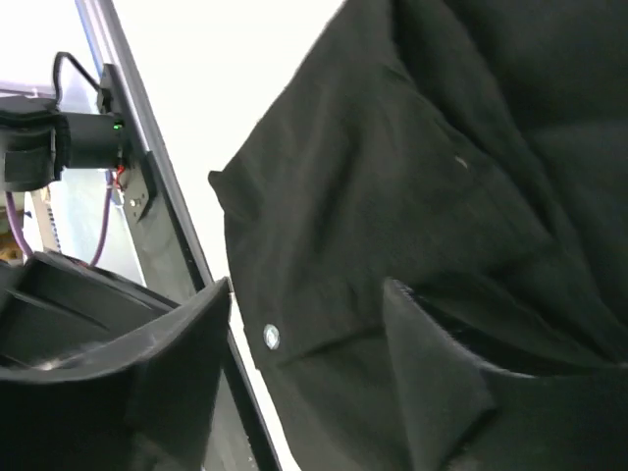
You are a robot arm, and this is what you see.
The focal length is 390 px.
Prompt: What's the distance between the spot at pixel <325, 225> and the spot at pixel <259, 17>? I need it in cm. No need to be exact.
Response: 16

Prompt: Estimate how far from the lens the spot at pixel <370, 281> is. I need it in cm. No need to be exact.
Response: 18

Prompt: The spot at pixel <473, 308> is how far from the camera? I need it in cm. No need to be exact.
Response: 15

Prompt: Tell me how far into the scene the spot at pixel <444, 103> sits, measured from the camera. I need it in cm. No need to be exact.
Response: 15

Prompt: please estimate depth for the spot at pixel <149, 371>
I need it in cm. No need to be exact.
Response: 7

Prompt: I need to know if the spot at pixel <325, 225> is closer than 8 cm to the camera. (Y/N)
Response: N

